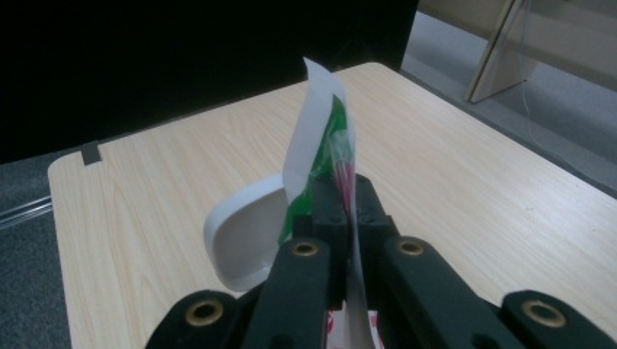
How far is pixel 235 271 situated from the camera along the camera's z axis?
0.184 meters

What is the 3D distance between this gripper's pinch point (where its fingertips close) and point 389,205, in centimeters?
28.5

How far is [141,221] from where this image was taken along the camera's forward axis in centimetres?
35.5

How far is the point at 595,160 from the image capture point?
137.7 centimetres

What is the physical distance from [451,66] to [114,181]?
81.81 inches

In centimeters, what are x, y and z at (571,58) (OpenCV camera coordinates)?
(105.7, -46.4, 126.2)

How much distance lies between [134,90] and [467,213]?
3.038 ft

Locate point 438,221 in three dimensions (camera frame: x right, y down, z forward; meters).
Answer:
(0.152, 0.055, 0.367)

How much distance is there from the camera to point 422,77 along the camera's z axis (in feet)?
6.164

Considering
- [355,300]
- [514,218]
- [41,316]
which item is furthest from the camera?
[41,316]

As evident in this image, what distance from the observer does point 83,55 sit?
807 millimetres

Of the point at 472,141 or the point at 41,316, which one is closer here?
the point at 472,141

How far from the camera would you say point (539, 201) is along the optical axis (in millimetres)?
394

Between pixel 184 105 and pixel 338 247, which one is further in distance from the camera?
pixel 184 105

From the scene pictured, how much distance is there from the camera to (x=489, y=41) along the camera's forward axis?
1.470m

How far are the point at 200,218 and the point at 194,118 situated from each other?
19.6cm

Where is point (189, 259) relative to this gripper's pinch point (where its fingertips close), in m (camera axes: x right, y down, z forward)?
(-0.130, 0.082, 0.213)

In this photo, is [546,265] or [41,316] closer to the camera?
[546,265]

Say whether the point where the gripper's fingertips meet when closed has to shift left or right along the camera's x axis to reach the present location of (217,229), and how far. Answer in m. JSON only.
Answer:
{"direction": "left", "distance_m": 0.052}

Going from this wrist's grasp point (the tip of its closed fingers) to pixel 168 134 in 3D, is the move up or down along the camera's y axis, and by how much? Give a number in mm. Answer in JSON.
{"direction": "up", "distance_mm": 65}

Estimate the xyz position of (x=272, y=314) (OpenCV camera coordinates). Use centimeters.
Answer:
(-0.6, 2.3, 5.2)

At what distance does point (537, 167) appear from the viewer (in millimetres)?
436

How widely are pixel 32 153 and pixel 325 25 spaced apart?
39.22 inches

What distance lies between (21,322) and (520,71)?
90.82 inches

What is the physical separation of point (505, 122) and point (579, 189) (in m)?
1.329

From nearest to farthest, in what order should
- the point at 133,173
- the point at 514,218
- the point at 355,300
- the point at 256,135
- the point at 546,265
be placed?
the point at 355,300 → the point at 546,265 → the point at 514,218 → the point at 133,173 → the point at 256,135

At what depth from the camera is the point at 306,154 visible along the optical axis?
0.118 meters
